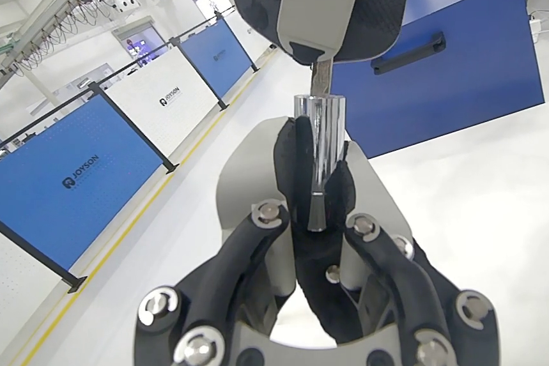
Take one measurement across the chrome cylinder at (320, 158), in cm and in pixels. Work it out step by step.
Physical size: about 5.0 cm
Endpoints: (320, 95), (320, 231)
Size in the image = 231 - 95 = 136 px
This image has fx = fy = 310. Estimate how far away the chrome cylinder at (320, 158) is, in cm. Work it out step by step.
Depth = focal length * physical size / size in the image = 310 * 5.0 / 136 = 11.4 cm
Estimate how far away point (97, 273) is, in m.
2.472
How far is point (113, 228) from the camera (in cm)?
297.1
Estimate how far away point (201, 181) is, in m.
2.841
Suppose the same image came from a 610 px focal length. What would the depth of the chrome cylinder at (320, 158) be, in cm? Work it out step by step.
Depth = focal length * physical size / size in the image = 610 * 5.0 / 136 = 22.4 cm
